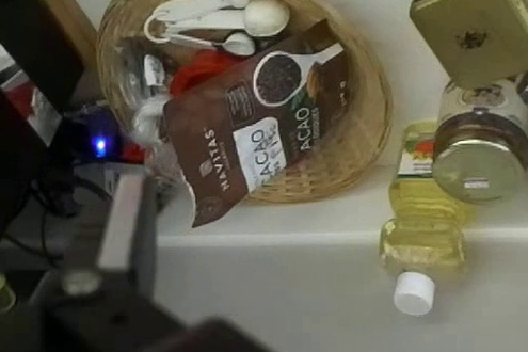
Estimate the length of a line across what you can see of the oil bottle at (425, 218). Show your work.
Physical size ≈ 6.1 cm
Opposite edges: (394, 213), (464, 225)
Size in pixels = √((464 − 394)² + (225 − 213)²) = 71 px
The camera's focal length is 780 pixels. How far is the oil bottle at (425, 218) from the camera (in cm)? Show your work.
Depth = focal length × physical size ÷ size in pixels = 780 × 6.1 ÷ 71 = 67.0 cm
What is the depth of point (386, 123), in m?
0.729
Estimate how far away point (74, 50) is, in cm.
81.8
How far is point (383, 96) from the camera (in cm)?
71.2
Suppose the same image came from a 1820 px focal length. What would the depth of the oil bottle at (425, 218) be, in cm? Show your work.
Depth = focal length × physical size ÷ size in pixels = 1820 × 6.1 ÷ 71 = 156.4 cm
